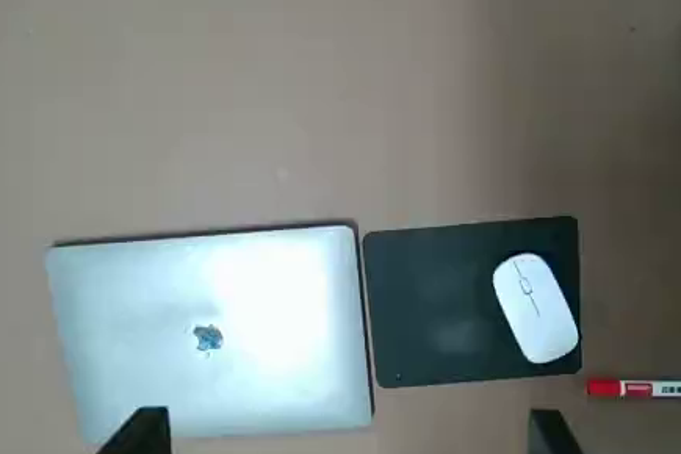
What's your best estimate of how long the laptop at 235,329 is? approximately 30.6 centimetres
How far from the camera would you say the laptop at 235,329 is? approximately 60.2 centimetres
